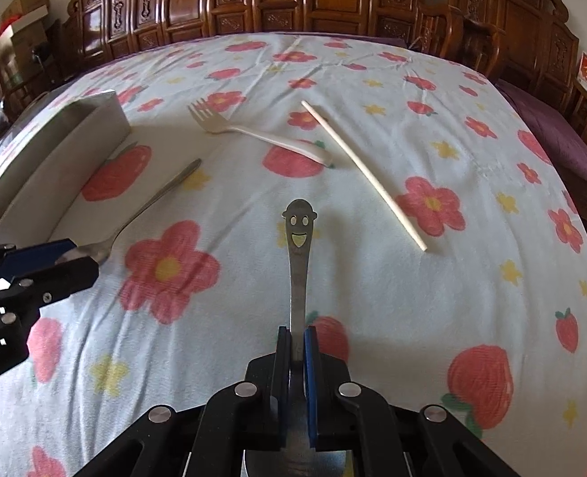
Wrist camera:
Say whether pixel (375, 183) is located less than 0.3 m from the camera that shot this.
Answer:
Yes.
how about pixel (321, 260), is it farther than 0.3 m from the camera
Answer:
No.
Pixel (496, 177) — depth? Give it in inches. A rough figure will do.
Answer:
8
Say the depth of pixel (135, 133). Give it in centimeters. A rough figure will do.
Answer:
25
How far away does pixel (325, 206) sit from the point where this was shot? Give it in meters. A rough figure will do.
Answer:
0.18
